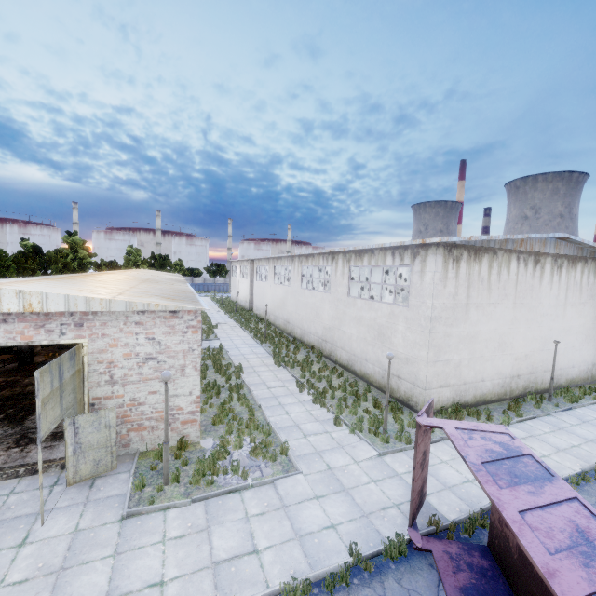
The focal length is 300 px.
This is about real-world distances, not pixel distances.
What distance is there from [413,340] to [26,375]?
20.9 metres

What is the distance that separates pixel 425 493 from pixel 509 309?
11.2m

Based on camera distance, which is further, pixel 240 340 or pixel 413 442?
pixel 240 340

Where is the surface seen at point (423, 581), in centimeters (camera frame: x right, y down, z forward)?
(268, 606, 637)

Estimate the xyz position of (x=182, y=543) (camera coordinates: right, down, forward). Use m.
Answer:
(-2.73, 5.78, 7.02)

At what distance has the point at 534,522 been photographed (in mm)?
4168

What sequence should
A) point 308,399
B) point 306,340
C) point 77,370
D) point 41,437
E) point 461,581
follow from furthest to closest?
point 306,340, point 308,399, point 77,370, point 41,437, point 461,581

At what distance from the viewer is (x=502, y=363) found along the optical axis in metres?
15.6

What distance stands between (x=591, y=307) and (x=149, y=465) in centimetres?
2495

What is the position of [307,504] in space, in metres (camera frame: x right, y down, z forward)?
(0.27, 5.78, 8.35)

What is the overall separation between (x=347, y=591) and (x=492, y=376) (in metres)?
13.1

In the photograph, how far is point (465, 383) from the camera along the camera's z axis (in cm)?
1464

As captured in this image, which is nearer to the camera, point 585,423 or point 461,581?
point 461,581

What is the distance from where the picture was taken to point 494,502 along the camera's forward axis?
4.48 meters

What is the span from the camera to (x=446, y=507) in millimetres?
8453

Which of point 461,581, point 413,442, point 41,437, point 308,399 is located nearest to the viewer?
point 461,581

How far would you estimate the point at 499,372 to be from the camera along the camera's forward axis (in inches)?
613

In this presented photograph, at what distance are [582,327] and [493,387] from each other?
818 cm

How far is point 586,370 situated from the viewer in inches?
740

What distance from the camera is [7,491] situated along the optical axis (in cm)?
839

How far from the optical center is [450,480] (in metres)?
9.54

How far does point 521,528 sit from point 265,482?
6867mm
